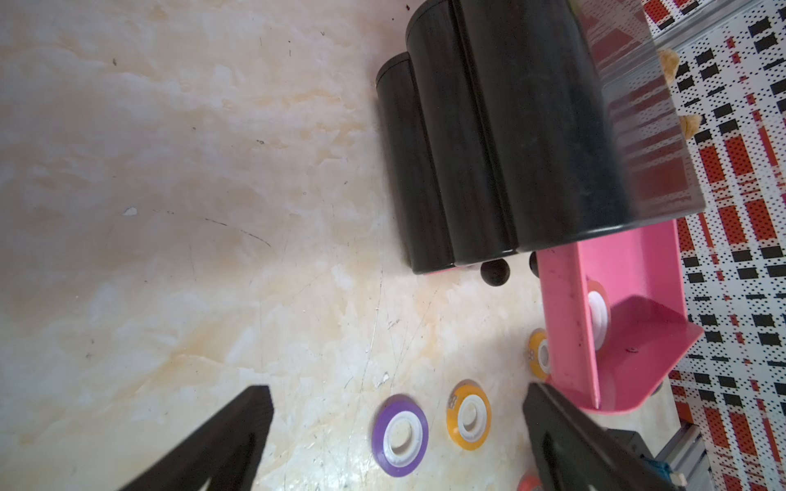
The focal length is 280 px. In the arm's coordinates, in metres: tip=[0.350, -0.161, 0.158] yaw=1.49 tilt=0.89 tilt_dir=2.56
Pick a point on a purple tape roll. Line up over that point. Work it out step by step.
Purple tape roll: pixel (399, 461)
Going straight down, the gripper lands at: (300, 358)
Error right in the image ≈ 0.089 m
Error up in the image ≈ -0.081 m
Image right, in the arm's axes = (cos(yaw), sin(yaw)) = (cos(1.49), sin(1.49)) = (0.081, 0.997)
Image up, in the arm's axes = (-sin(yaw), cos(yaw)) = (-0.997, 0.081)
Move = error right × image right + error up × image up = 0.089 × (0.081, 0.997) + (-0.081) × (-0.997, 0.081) = (0.088, 0.082) m
Goal = tip + move = (0.350, -0.161) + (0.088, 0.082) = (0.438, -0.079) m
Length of the move = √(0.088² + 0.082²) = 0.120 m
Lined up before the move (within 0.02 m)? 0.120 ≥ 0.02, so no
